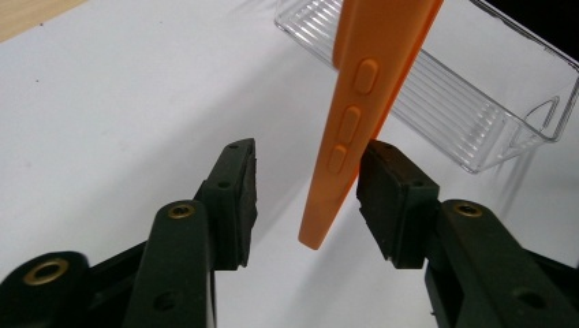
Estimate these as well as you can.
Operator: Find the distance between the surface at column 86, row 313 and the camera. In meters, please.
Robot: Approximately 0.060m.
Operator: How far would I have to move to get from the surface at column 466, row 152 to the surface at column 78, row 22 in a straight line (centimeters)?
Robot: Approximately 38.0cm.
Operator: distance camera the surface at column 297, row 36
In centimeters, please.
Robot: Approximately 30.2cm.
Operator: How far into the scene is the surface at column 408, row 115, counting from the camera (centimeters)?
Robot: Approximately 28.8cm.
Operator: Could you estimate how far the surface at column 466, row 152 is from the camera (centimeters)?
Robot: Approximately 28.1cm.
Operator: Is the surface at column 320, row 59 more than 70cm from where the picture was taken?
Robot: No.
